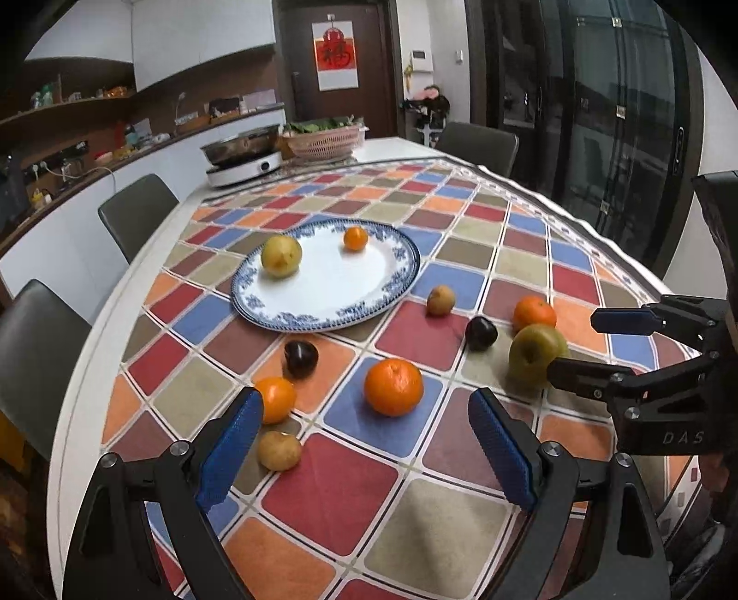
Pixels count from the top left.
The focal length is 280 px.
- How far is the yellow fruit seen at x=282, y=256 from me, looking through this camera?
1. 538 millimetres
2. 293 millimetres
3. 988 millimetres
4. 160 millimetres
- 2
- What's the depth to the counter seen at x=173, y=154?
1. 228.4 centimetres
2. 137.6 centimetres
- 2
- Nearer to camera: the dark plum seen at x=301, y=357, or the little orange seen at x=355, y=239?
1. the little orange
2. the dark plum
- 2
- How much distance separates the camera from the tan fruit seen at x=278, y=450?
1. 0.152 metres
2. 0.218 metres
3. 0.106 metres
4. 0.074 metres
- 1
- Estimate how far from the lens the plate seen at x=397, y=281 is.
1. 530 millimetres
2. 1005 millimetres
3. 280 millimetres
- 3
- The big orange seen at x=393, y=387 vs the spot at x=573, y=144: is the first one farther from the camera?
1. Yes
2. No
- 2
